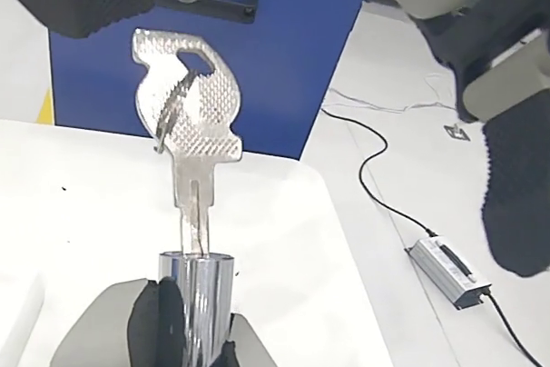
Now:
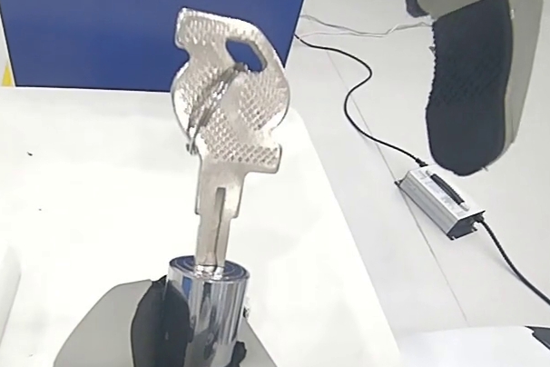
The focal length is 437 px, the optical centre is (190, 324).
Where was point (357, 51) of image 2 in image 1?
[374, 124]
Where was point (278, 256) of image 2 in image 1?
[295, 305]
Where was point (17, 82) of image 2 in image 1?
[57, 121]
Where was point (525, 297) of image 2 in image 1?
out of view
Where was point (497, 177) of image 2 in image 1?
hidden
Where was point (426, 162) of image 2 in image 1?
[436, 233]
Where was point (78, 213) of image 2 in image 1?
[104, 249]
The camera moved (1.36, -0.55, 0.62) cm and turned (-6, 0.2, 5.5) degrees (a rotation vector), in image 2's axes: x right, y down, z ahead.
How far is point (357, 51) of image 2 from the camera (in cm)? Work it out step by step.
Same point in image 1: (374, 124)
Lens distortion: too large to triangulate
Depth ≈ 205.5 cm
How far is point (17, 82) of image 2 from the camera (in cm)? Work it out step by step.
Same point in image 1: (57, 121)
Lens distortion: too large to triangulate
Depth ≈ 63.5 cm
